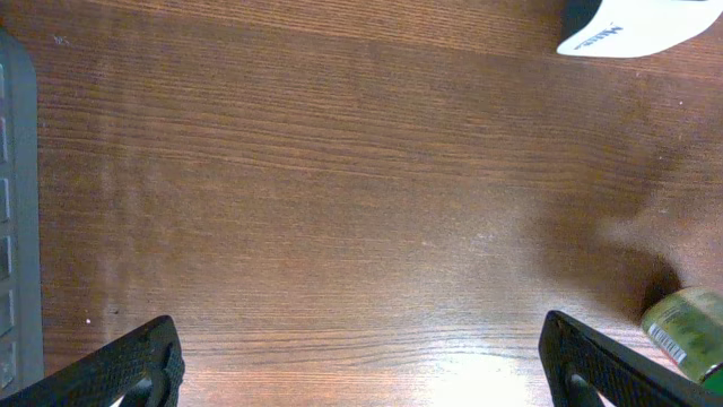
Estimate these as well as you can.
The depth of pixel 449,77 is 29.3 cm.
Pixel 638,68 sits 31.2 cm from the camera.
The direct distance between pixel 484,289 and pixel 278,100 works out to 23.7 cm.
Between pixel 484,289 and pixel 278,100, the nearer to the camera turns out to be pixel 278,100.
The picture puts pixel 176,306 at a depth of 29.6 cm.
